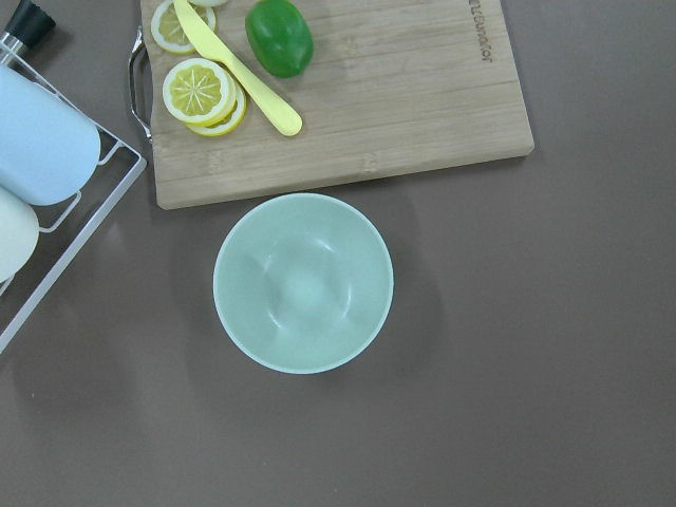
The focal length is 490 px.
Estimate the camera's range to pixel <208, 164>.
Roughly 43 centimetres.

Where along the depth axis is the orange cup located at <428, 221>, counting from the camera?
Not in the image.

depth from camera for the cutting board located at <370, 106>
Roughly 44 centimetres.

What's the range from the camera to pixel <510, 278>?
Roughly 42 centimetres.

